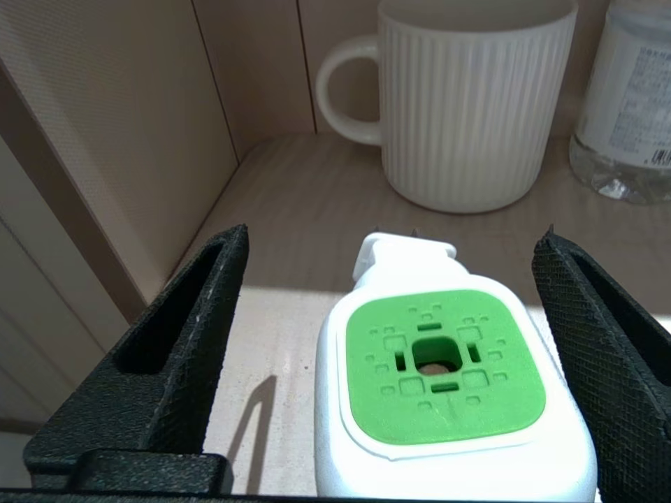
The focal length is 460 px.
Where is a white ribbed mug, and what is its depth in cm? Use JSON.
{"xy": [470, 54], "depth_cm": 19.1}
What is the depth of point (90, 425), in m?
0.066
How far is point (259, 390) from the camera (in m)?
0.178
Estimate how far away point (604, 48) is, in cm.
21.8
